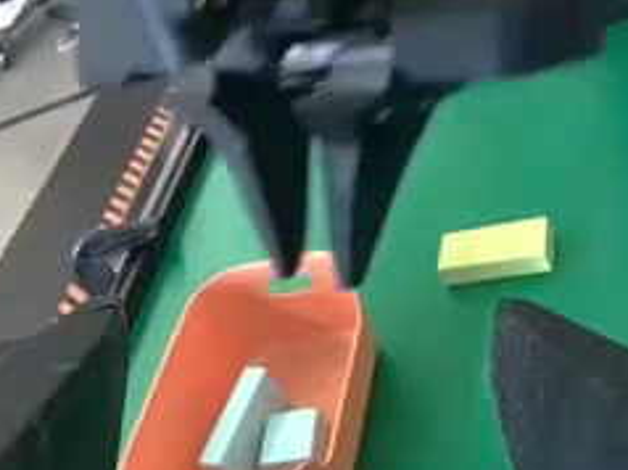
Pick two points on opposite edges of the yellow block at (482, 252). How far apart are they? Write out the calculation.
True size ≈ 6.2 cm
Edges: (440, 258), (552, 243)
Apparent size = √((552 - 440)² + (258 - 243)²) = 113 px
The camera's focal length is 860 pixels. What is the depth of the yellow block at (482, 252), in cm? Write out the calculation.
Depth = focal length · true size / apparent size = 860 · 6.2 / 113 = 47.2 cm
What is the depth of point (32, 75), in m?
4.339
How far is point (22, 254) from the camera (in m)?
2.931
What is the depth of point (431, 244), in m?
0.523
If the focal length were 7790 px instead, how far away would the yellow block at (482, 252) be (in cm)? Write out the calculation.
Depth = focal length · true size / apparent size = 7790 · 6.2 / 113 = 427.4 cm
